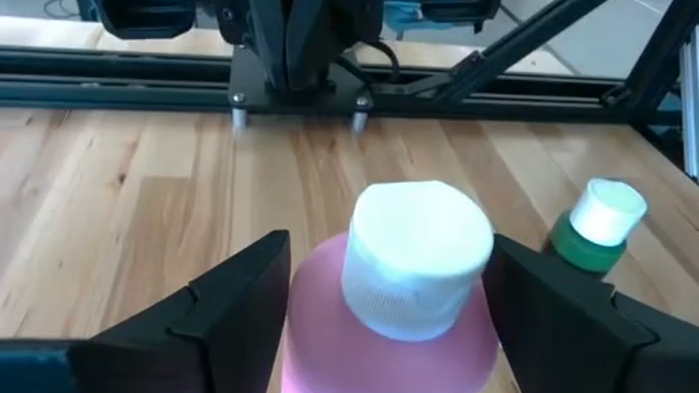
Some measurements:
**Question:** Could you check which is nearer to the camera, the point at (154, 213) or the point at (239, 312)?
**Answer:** point at (239, 312)

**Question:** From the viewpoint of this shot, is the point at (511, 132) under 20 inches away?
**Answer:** yes

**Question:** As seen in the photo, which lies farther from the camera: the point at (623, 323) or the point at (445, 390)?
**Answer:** point at (445, 390)

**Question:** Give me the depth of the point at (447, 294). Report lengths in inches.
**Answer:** 3.2

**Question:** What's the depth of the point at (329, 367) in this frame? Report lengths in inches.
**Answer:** 3.5

